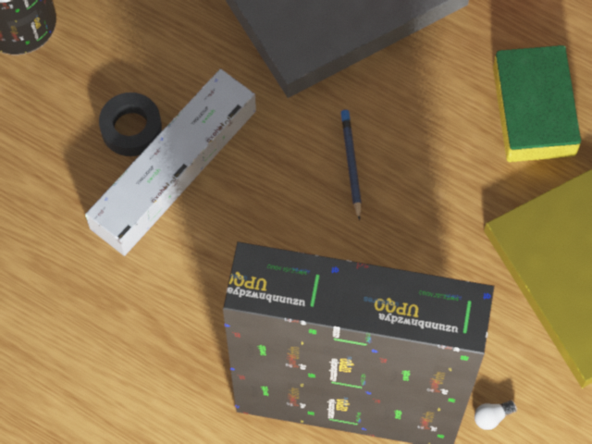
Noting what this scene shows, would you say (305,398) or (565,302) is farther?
(565,302)

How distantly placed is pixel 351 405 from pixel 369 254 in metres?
0.187

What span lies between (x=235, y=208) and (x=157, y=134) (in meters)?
0.100

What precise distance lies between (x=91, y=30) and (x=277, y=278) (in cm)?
48.6

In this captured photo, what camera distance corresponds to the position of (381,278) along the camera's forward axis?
1.226 m

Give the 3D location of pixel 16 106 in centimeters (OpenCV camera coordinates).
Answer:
(-26.2, -10.8, 158.8)

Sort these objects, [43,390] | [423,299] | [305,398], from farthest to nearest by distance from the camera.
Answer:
1. [43,390]
2. [305,398]
3. [423,299]

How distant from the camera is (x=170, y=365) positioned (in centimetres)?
149.4

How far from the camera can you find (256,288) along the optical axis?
1.224 meters

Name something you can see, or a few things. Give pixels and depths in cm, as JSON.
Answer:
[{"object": "bulb", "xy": [493, 413], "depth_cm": 145.6}]

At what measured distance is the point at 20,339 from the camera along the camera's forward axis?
150.4 cm

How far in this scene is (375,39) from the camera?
1.580 metres

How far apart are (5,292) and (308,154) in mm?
304

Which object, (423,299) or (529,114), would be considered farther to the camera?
(529,114)

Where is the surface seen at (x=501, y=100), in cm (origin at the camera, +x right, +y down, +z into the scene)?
(19.0, -11.2, 156.3)

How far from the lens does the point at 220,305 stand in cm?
151.5

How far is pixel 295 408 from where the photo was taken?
4.693ft

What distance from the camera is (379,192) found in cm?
155.5
